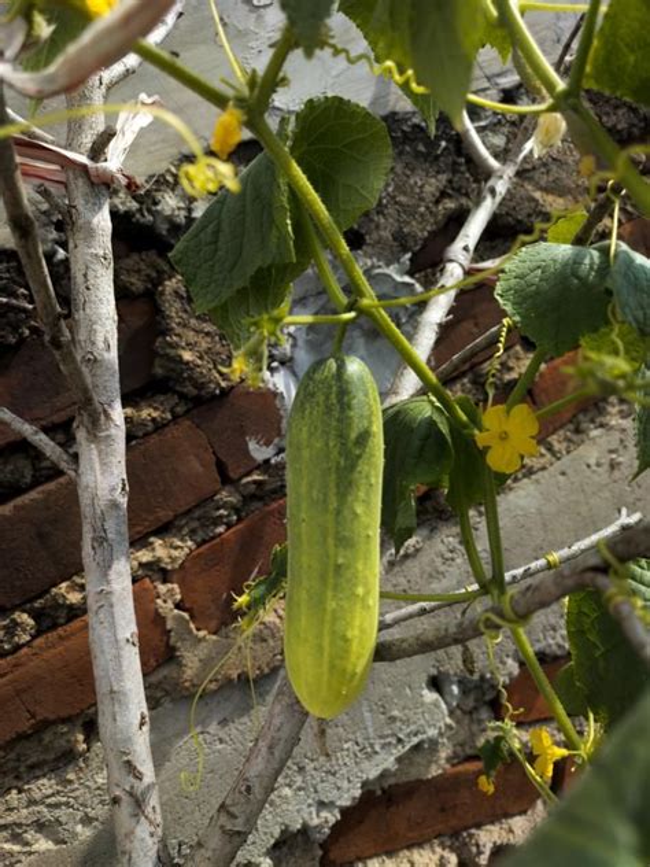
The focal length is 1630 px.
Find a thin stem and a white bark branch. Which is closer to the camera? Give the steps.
Thin stem: pixel (354, 269), depth ≈ 71.0 cm
White bark branch: pixel (457, 269), depth ≈ 99.5 cm
Depths: 71.0 < 99.5
Closer: thin stem
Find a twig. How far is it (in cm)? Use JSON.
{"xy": [525, 569], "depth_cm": 90.9}
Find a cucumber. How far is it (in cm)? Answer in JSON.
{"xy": [333, 534], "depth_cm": 70.6}
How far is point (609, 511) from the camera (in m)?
1.224
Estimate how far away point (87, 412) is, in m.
0.844
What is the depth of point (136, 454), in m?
0.992
